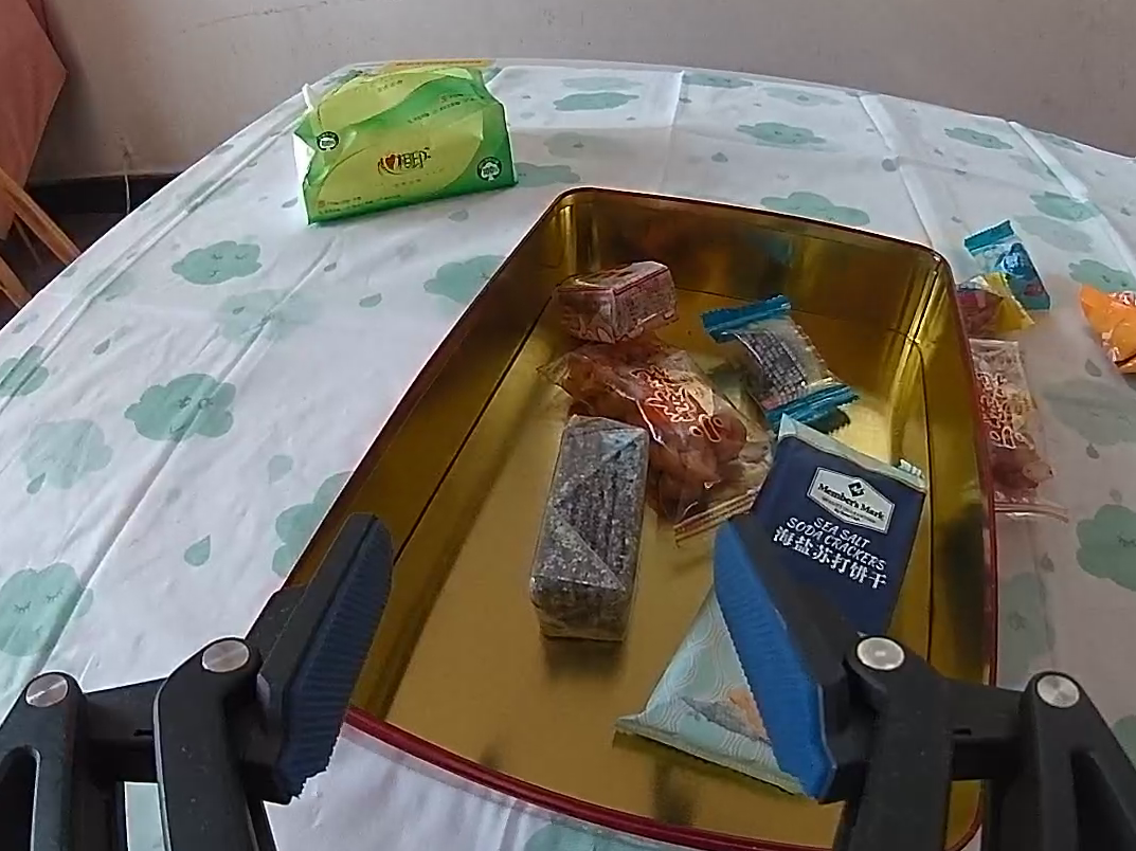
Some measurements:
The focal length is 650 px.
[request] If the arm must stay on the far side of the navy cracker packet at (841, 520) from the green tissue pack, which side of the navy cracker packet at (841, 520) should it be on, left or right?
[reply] right
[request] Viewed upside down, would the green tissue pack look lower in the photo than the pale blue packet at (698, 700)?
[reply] yes
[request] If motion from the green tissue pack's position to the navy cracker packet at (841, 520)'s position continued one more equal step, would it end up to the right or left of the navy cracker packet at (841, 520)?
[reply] right
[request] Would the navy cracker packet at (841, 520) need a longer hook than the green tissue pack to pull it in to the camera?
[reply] no
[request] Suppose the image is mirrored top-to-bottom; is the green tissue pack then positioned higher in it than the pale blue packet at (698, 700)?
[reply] no
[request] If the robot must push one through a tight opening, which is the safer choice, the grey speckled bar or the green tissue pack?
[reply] the grey speckled bar
